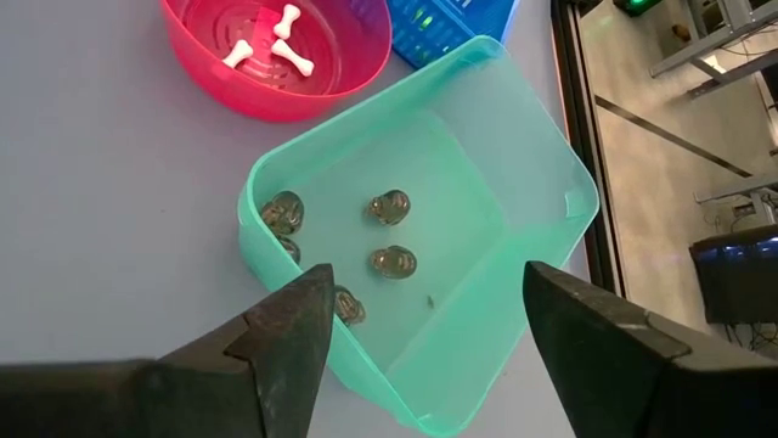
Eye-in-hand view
Hit the pink bowl near <249, 95> from its left side, as seen in the image: would it move toward the picture's middle?
[A] yes [B] no
A
If the pink bowl near <249, 95> were dragged vertically to the bottom of the photo, would the bottom-left quarter contain it?
[A] no [B] yes
B
